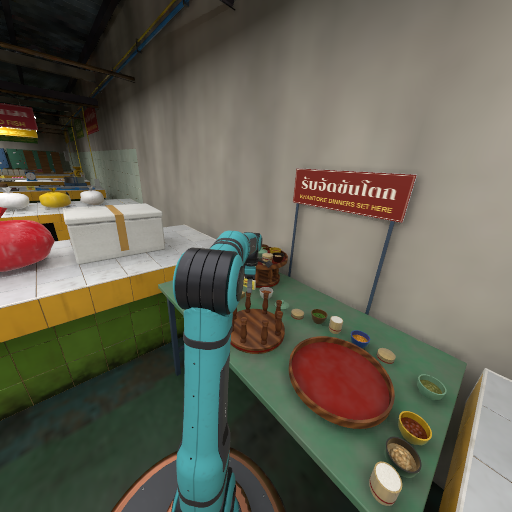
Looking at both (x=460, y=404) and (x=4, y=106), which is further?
(x=4, y=106)

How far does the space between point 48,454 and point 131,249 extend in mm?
1170

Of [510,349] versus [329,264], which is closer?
[510,349]

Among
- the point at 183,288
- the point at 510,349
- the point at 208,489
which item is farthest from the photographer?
the point at 510,349

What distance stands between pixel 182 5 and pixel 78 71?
3.909 m

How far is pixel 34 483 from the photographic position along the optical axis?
1.055 meters

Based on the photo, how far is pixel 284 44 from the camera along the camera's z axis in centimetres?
124.1

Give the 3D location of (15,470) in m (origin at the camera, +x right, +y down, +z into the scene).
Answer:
(-1.175, 1.048, 1.095)

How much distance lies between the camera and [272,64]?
1.325 m

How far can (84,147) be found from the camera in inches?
279.47

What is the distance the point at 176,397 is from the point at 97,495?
51.9 centimetres

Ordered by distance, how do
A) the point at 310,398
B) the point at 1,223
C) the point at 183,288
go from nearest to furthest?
the point at 183,288
the point at 310,398
the point at 1,223

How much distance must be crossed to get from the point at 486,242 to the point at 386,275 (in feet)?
1.229

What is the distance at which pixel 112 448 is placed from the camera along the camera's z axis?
1198 millimetres

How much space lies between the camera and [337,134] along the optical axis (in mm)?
1129

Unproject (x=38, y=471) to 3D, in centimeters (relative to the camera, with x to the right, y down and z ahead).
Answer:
(-106.4, 105.4, 109.6)

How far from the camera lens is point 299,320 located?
1.111 m

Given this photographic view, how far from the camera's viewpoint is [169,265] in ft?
4.868

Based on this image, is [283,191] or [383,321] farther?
[283,191]

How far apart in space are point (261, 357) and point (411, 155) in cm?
102.3

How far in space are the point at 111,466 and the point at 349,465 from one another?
1231 mm

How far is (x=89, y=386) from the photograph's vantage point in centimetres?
151.6

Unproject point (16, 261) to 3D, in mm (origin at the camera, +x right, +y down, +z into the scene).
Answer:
(-1336, 31, 1250)
